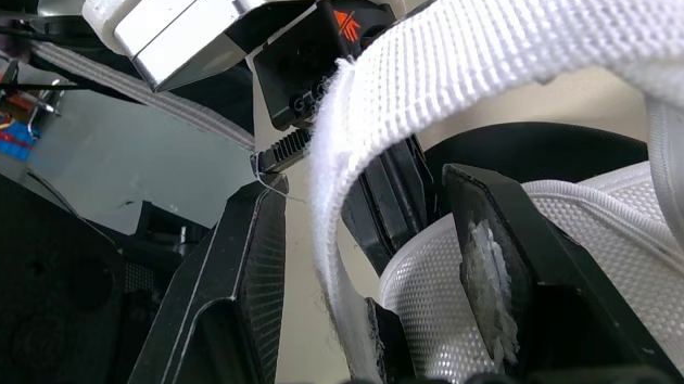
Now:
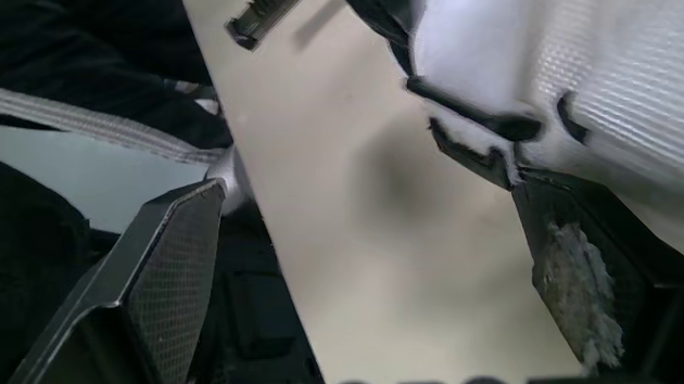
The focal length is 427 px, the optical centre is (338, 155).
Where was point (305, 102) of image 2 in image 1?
hidden
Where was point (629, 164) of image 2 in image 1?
moved
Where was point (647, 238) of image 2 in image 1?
on the gripper
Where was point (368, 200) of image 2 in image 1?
hidden
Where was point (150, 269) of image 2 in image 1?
on the gripper
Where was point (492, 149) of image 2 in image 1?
on the gripper
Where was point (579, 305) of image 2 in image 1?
on the gripper
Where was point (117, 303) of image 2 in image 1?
on the gripper
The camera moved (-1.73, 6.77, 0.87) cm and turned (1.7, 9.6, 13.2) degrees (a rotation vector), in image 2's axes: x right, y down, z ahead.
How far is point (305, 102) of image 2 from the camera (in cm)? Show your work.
Same point in image 1: hidden, so can't triangulate
Depth ≈ 20.8 cm
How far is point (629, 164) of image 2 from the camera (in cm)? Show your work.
Same point in image 1: it moved, so can't triangulate
Depth ≈ 7.0 cm
